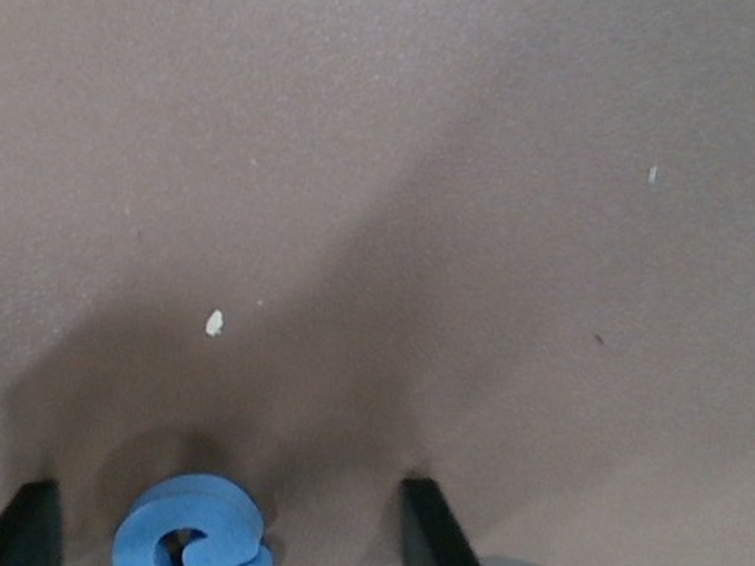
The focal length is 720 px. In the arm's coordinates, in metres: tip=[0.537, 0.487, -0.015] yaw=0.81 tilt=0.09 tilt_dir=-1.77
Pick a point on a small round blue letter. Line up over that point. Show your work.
Small round blue letter: pixel (190, 555)
Where the gripper would land: (228, 504)
Offset right in the picture: about -0.005 m
Offset up in the picture: about -0.001 m
Picture right, in the arm's axes = (cos(yaw), sin(yaw)) = (cos(0.81), sin(0.81)) = (0.689, 0.724)
Picture up, in the arm's axes = (-sin(yaw), cos(yaw)) = (-0.724, 0.689)
Move = offset right * picture right + offset up * picture up = -0.005 * (0.689, 0.724) + (-0.001) * (-0.724, 0.689) = (-0.003, -0.004) m
Goal = tip + move = (0.537, 0.487) + (-0.003, -0.004) = (0.534, 0.483) m
Length of the move = sqrt((-0.003)^2 + (-0.004)^2) = 0.005 m
Lined up to begin with (within 0.02 m)? 0.005 < 0.02, so yes
